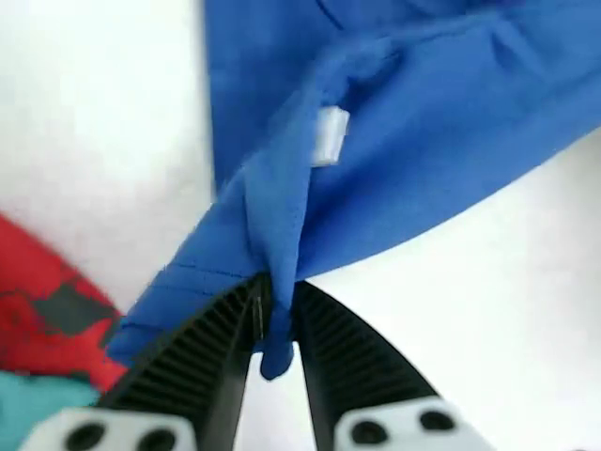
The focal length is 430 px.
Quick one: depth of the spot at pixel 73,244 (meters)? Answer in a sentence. The range from the camera to the spot at pixel 73,244 is 0.191 metres.
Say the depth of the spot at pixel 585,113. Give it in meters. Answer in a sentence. The spot at pixel 585,113 lies at roughly 0.151 metres from the camera.
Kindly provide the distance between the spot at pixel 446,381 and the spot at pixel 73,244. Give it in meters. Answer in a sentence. The 3D distance between the spot at pixel 446,381 and the spot at pixel 73,244 comes to 0.183 metres.
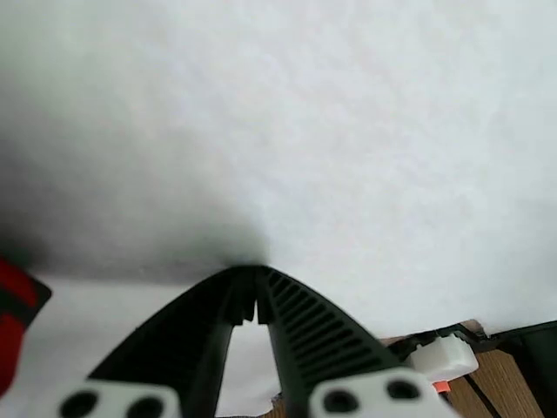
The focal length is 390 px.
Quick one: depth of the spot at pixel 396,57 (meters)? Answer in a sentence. The range from the camera to the spot at pixel 396,57 is 0.088 metres.
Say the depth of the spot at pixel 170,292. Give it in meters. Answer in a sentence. The spot at pixel 170,292 lies at roughly 0.148 metres from the camera.
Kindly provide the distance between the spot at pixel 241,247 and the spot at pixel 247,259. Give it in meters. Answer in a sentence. The 3D distance between the spot at pixel 241,247 and the spot at pixel 247,259 comes to 0.008 metres.
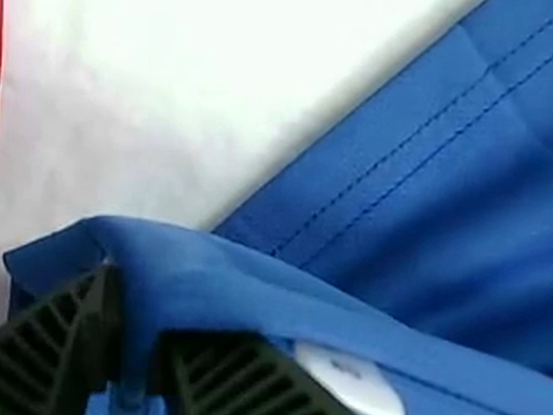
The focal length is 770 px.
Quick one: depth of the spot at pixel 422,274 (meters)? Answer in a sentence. The range from the camera to the spot at pixel 422,274 is 0.174 metres.
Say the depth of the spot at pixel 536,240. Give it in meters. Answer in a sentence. The spot at pixel 536,240 lies at roughly 0.176 metres from the camera.
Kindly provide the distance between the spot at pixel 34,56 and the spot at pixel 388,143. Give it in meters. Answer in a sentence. The 3D distance between the spot at pixel 34,56 and the spot at pixel 388,143 comes to 0.079 metres.
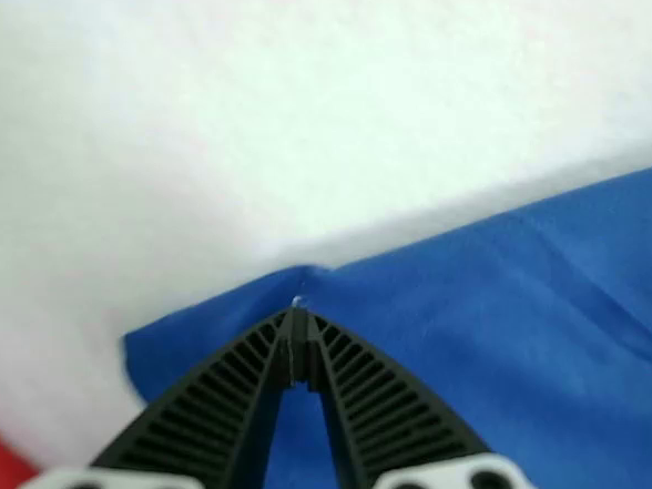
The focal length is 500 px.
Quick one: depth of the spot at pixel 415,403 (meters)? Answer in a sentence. The range from the camera to the spot at pixel 415,403 is 0.092 metres.
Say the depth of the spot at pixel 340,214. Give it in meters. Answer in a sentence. The spot at pixel 340,214 lies at roughly 0.160 metres from the camera.
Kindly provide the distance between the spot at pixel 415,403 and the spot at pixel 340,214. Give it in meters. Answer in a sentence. The 3D distance between the spot at pixel 415,403 and the spot at pixel 340,214 comes to 0.079 metres.
